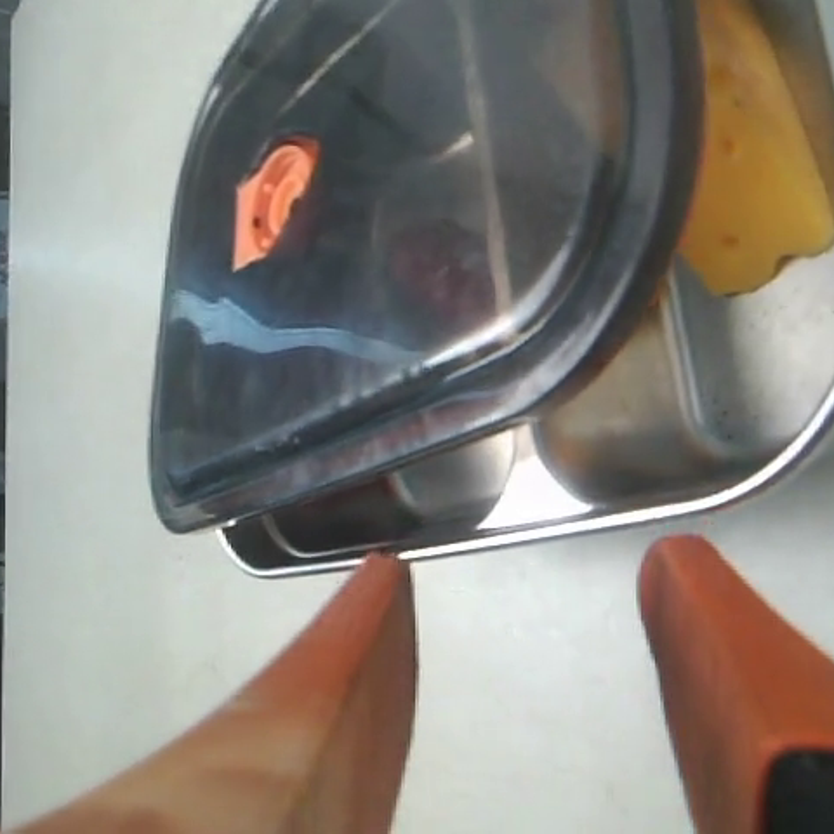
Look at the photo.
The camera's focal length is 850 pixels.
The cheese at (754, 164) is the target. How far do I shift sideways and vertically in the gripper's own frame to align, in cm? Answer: 4.6 centimeters right / 5.3 centimeters up.
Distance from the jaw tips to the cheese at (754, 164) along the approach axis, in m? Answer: 0.081 meters.
